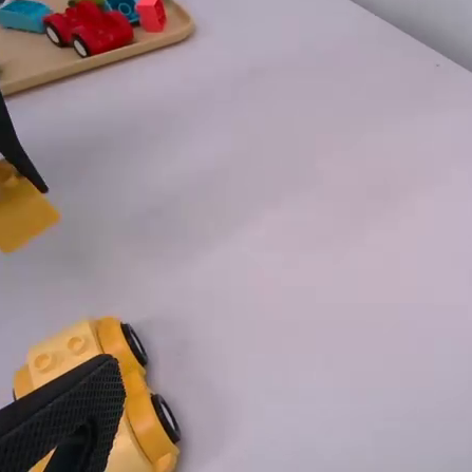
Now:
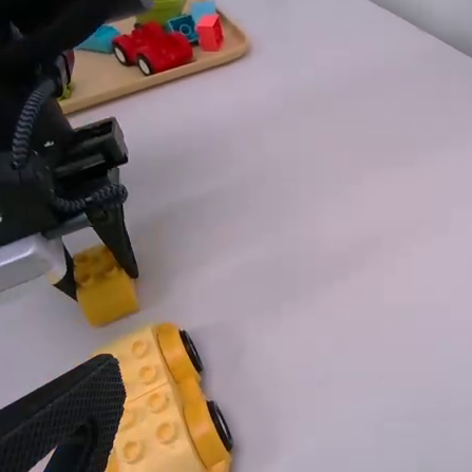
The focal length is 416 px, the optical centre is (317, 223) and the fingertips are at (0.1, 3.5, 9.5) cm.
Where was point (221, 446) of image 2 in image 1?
[167, 439]
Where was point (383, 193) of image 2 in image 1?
[335, 176]
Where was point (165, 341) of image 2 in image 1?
[105, 336]
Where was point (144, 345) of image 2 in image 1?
[81, 341]
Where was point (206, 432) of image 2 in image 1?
[150, 426]
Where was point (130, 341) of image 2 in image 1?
[66, 337]
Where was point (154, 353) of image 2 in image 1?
[93, 348]
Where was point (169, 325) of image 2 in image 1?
[110, 319]
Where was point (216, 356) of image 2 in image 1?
[162, 347]
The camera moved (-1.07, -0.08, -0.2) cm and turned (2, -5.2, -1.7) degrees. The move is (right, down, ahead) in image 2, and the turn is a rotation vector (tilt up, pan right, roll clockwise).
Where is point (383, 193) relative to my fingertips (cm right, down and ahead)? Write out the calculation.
Match in image 1: (335, 176)
Lens distortion: small
Without the rotation = (335, 176) rotated by (-2, 5.2, 1.7) degrees = (374, 191)
Disparity in x = 374 - 383 = -9 px, too small to triangulate
Depth by eye ~ 34.2 cm
Right of the camera = (x - centre x) * depth / focal length = (383 - 317) * 34.2 / 416 = 5.4 cm
Down from the camera = (y - centre y) * depth / focal length = (193 - 223) * 34.2 / 416 = -2.5 cm
Offset = (right, down, depth) - fingertips = (5.4, -2.5, 34.2) - (0.1, 3.5, 9.5) = (5.3, -6.0, 24.7) cm
Between the fingers? no
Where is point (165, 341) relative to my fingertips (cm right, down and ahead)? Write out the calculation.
Match in image 1: (105, 336)
Lens distortion: small, but the point shifts too little to triangulate reliably
Depth by eye ~ 23.0 cm
Right of the camera = (x - centre x) * depth / focal length = (165 - 317) * 23.0 / 416 = -8.4 cm
Down from the camera = (y - centre y) * depth / focal length = (341 - 223) * 23.0 / 416 = 6.5 cm
Offset = (right, down, depth) - fingertips = (-8.4, 6.5, 23.0) - (0.1, 3.5, 9.5) = (-8.5, 3.0, 13.5) cm
Between the fingers? no
